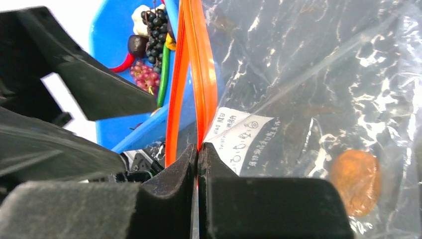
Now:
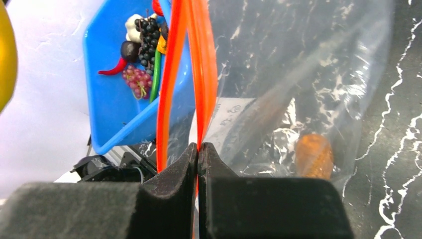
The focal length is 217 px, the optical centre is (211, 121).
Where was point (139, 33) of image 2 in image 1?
[146, 26]
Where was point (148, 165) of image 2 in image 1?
[160, 169]
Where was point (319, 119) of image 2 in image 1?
[357, 132]
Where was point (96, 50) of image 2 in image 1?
[103, 45]
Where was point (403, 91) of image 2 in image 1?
out of view
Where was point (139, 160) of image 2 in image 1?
[150, 162]
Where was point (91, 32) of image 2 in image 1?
[97, 26]
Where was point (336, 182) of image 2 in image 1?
[378, 213]
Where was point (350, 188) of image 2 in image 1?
[397, 223]
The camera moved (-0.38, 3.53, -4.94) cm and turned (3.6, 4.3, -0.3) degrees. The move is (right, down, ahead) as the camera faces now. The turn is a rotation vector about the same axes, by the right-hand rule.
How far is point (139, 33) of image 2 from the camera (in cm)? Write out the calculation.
In image 1: (146, 26)
Lens distortion: small
Without the rotation = (146, 26) rotated by (-3.6, -4.3, 0.3) degrees = (130, 39)
Disparity in x = 130 - 139 = -9 px, too small to triangulate
Depth by eye ≈ 59.0 cm
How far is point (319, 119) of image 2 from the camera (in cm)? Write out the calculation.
In image 1: (357, 132)
Lens distortion: small
Without the rotation = (357, 132) rotated by (-3.6, -4.3, 0.3) degrees = (335, 146)
Disparity in y = 146 - 119 = 27 px
Pixels from centre = 146 - 121 = 25 px
Depth = (focal length · move down - pixels from centre · move ahead) / disparity = (217 · 3.53 - 25 · (-4.94)) / 27 = (766.01 - (-123.5)) / 27 = 889.51 / 27 = 32.9 cm
